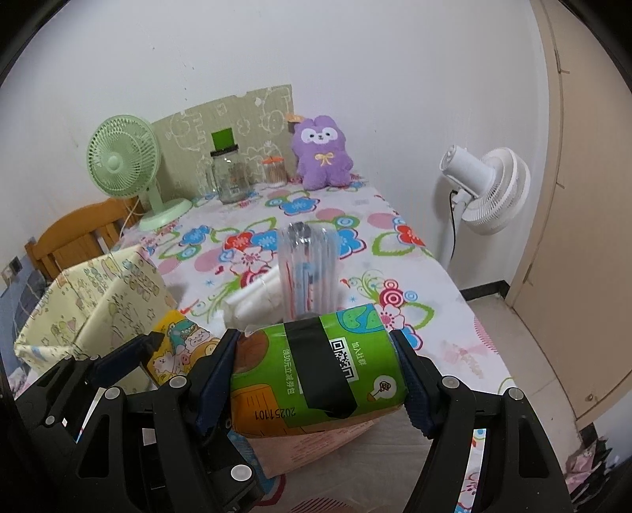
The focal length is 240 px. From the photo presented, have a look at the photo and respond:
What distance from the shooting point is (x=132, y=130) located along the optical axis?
1.174 feet

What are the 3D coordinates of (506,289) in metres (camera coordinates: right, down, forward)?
(1.092, 0.111, 1.065)

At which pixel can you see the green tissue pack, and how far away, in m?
(316, 367), 0.095 m

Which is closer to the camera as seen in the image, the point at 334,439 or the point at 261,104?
the point at 334,439

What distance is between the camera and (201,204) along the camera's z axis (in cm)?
62.3

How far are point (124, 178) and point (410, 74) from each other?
82.4cm

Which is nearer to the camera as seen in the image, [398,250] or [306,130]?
[398,250]

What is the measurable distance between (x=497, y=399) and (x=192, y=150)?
2.622 ft

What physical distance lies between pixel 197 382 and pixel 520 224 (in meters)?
1.315

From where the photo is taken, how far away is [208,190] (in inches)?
26.80

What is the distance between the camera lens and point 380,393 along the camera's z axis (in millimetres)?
83

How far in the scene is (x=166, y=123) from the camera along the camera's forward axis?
20.85 inches

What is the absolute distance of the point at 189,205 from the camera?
606 mm

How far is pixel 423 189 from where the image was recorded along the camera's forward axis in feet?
2.432

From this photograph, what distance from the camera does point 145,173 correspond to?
1.439 ft

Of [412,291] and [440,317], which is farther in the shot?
[412,291]

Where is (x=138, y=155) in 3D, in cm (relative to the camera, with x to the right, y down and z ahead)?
(-39.3, -25.7, 39.5)

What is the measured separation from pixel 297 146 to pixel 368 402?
1.977ft
